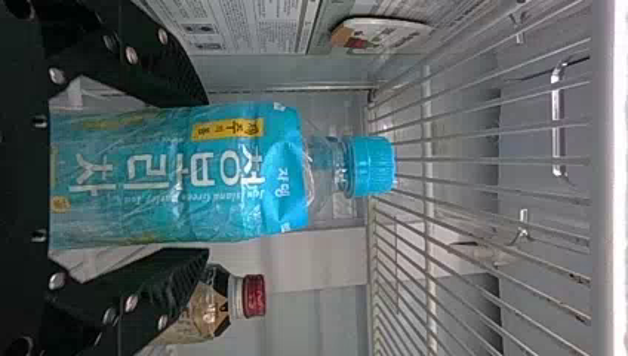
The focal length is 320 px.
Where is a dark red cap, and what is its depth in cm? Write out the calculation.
Position in the image: (254, 288)
Edges: (254, 275), (254, 316)
Size in the image = 316 - 275 = 41 px
Actual size ≈ 3.6 cm
Distance = focal length · actual size / size in the image = 320 · 3.6 / 41 = 28.1 cm
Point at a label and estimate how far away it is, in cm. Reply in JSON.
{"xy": [165, 180], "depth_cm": 12.5}
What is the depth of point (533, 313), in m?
0.417
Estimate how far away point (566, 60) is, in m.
0.327
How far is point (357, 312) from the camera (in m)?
0.474
